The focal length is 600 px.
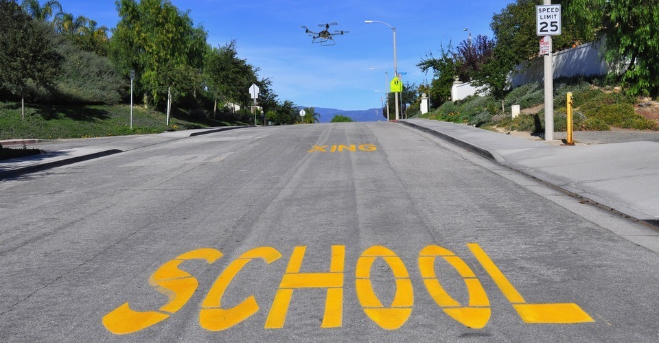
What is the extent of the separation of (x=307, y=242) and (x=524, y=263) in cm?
236

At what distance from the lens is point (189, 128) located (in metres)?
38.4

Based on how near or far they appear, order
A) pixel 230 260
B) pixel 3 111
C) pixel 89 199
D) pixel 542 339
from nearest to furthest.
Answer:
pixel 542 339
pixel 230 260
pixel 89 199
pixel 3 111

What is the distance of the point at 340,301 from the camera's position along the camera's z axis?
484cm

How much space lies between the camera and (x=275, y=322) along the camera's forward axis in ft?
14.5

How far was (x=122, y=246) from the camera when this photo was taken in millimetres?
6785

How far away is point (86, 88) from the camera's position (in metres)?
38.5

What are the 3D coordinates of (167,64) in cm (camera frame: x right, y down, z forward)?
(-984, -654, 3666)

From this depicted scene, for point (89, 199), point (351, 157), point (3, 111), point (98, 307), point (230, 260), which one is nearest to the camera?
point (98, 307)

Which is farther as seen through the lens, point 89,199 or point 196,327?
point 89,199

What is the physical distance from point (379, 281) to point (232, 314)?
4.52ft

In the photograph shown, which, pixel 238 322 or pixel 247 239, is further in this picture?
pixel 247 239

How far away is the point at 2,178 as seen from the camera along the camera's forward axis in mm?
13359

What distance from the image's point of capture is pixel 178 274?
566 cm

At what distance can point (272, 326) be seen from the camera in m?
4.36

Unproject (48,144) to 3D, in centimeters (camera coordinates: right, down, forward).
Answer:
(-1110, -107, 2378)

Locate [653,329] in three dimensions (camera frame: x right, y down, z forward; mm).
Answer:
(2234, 1090, 4148)

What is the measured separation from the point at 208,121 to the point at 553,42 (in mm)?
27479

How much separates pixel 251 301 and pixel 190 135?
78.8 ft

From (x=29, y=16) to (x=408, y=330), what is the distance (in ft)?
104

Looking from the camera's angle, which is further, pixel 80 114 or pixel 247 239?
pixel 80 114

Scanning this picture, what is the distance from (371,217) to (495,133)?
13784 millimetres

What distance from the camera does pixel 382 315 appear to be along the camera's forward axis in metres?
4.50
